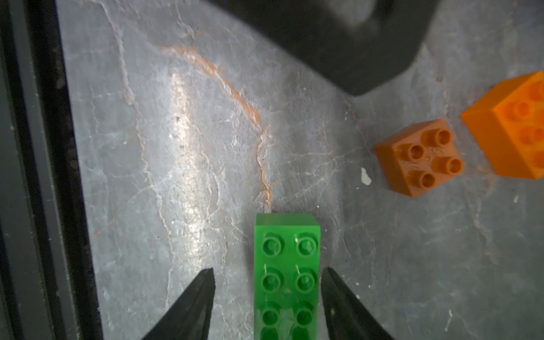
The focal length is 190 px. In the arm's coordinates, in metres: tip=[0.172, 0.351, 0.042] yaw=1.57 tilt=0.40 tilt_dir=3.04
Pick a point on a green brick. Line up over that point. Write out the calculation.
Green brick: at (286, 250)
Spot straight below the gripper: (267, 278)
Gap right in the image ≈ 0.009 m
Gap up in the image ≈ 0.016 m
Image right, in the arm's axes = (cos(yaw), sin(yaw)) = (cos(1.57), sin(1.57)) = (0.001, 1.000)
Image up, in the arm's axes = (-sin(yaw), cos(yaw)) = (-1.000, 0.001)
Move = gap right · image right + gap up · image up = 0.009 · (0.001, 1.000) + 0.016 · (-1.000, 0.001) = (-0.016, 0.009) m
Target = tip + move = (0.172, 0.351) + (-0.016, 0.009) = (0.156, 0.360) m
Distance to move = √((-0.016)² + 0.009²) = 0.018 m
Lined up before the move (within 0.02 m)? 0.018 < 0.02, so yes
